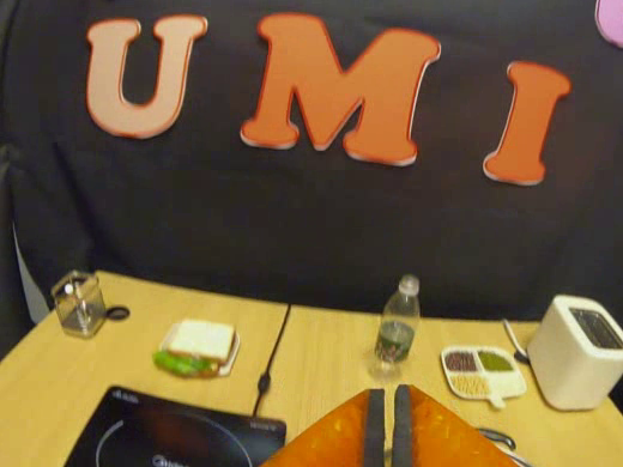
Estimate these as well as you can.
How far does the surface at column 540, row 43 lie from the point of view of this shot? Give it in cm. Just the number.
53.3
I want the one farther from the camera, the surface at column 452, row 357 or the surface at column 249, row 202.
surface at column 249, row 202
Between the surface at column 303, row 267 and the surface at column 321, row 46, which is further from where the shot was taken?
surface at column 303, row 267
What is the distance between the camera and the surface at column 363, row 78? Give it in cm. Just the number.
60.8
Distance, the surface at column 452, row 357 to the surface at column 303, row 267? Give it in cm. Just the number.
35.6
